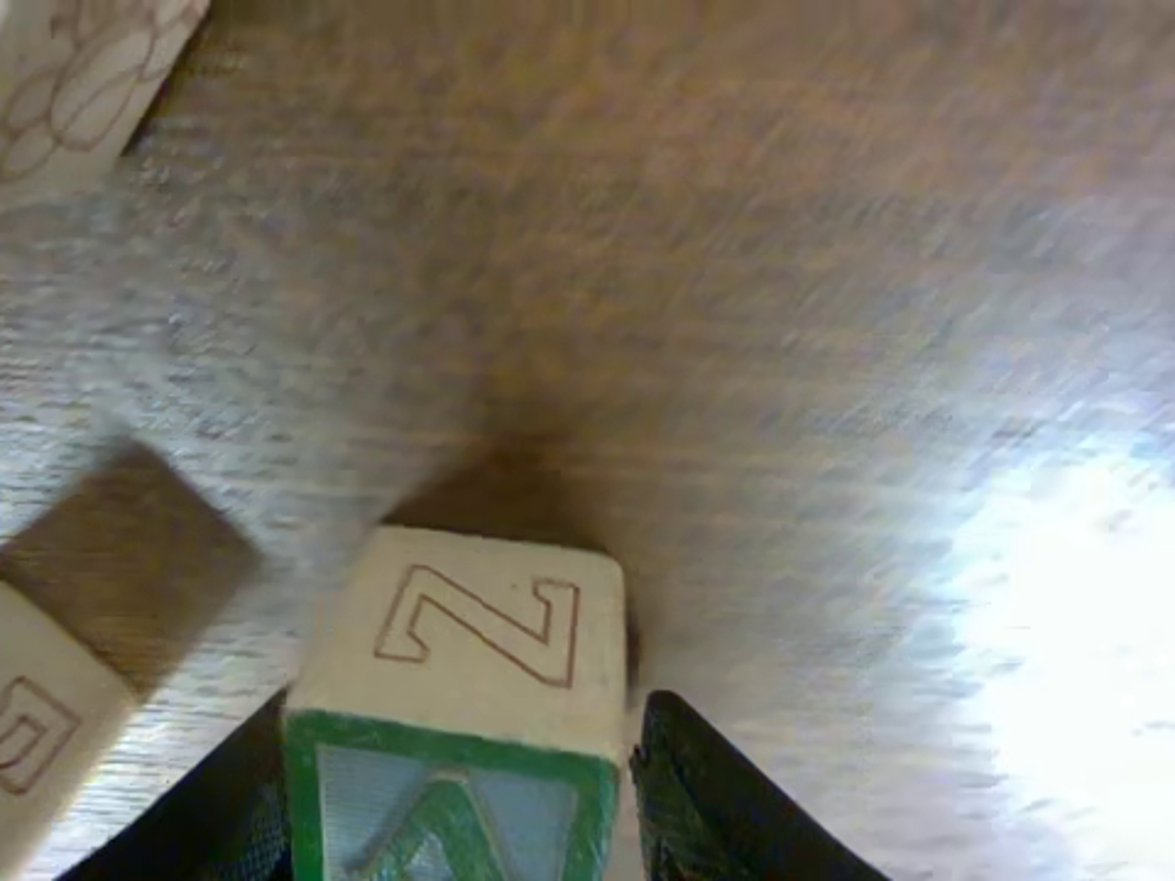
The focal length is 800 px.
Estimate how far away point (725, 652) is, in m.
0.097
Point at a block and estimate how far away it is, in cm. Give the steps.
Pixel: (451, 737)
Endpoints: (287, 703), (622, 703)
Apparent span = 622 - 287 = 335 px
Real span ≈ 3.0 cm
Depth = focal length × real span / apparent span = 800 × 3.0 / 335 = 7.2 cm
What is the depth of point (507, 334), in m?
0.083
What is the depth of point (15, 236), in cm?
8.6
